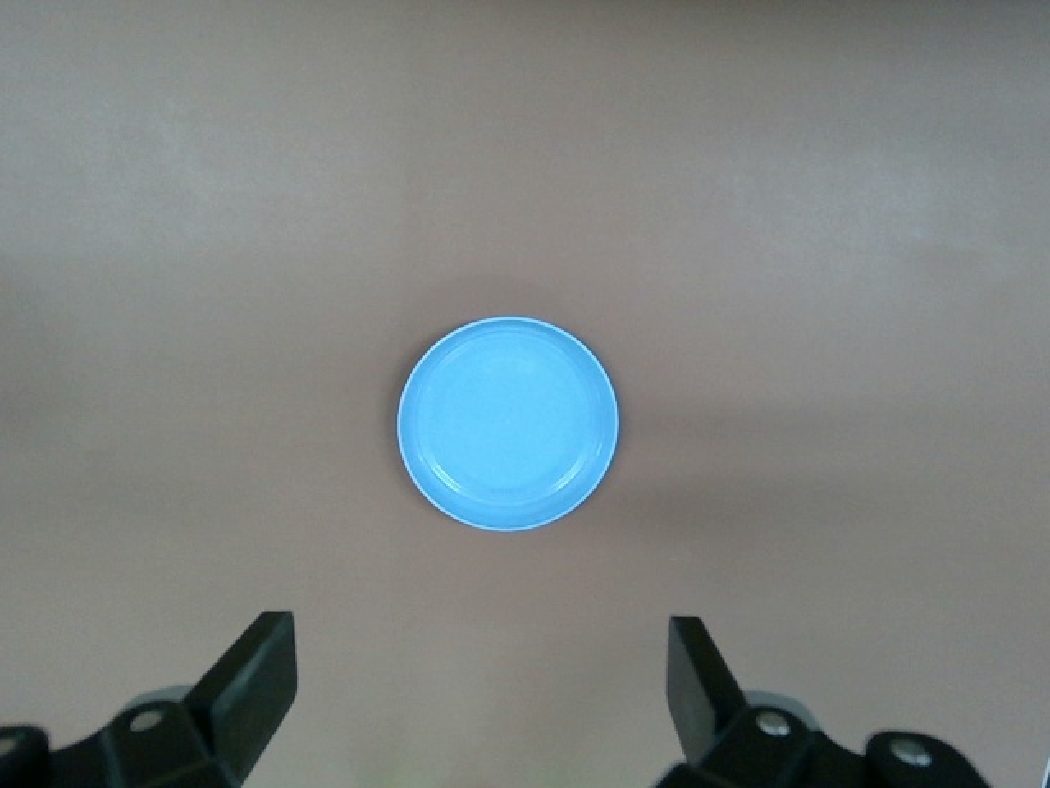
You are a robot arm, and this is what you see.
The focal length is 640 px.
Input: I'd like to know the width of the blue plate. [cm]
Output: 20.0 cm
Input: How far from the camera would you say the blue plate is in cm?
Output: 58.6 cm
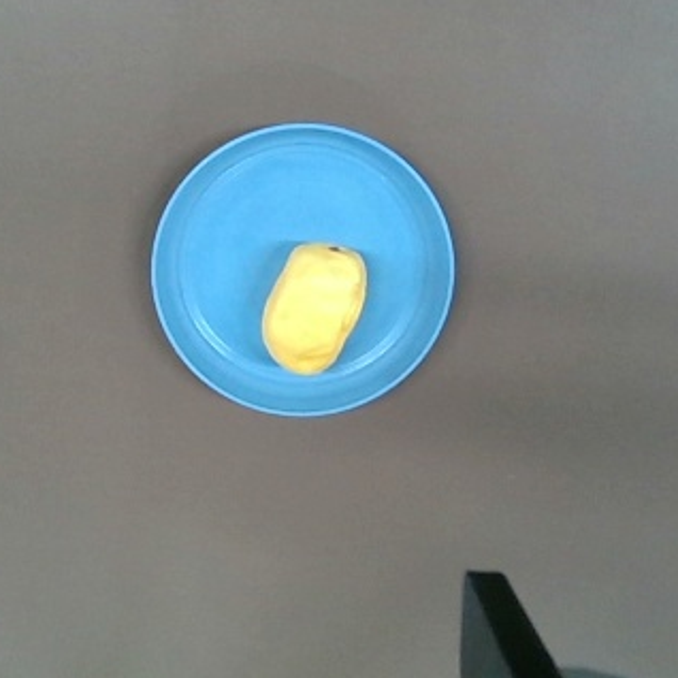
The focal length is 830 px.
Input: I'd like to know the width of the plate. [cm]
Output: 20.1 cm
Input: How far from the camera would you say the potato is in cm?
Output: 51.8 cm
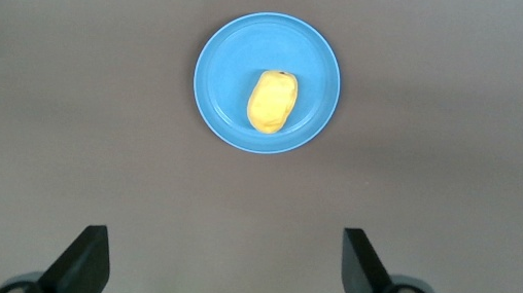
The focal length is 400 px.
Input: How far from the camera would you say the plate is in cm?
Output: 54.8 cm
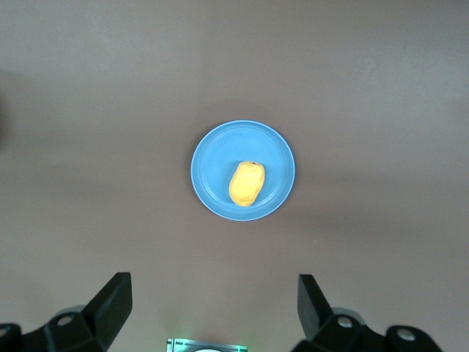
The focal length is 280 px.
Input: How far from the camera would you say the plate is in cm?
Output: 55.3 cm
